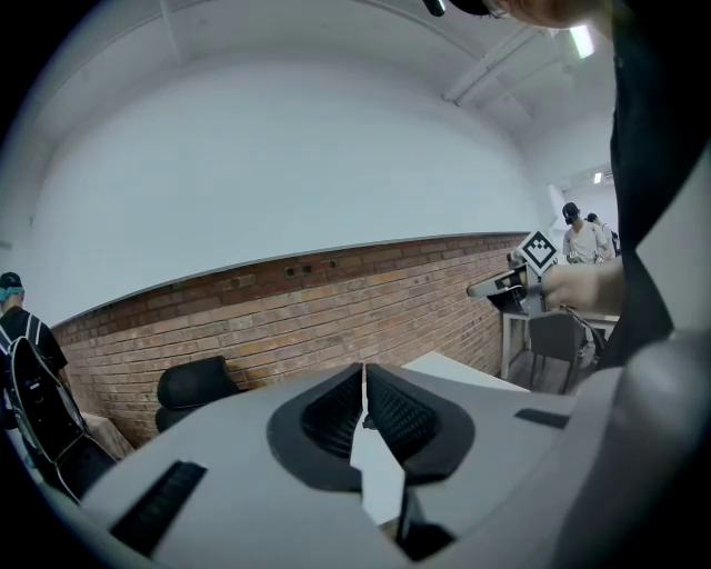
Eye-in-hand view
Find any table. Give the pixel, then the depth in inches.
[444, 368], 30.7 inches
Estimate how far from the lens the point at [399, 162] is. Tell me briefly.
From the viewpoint of this photo, the point at [399, 162] is 29.3 inches away.
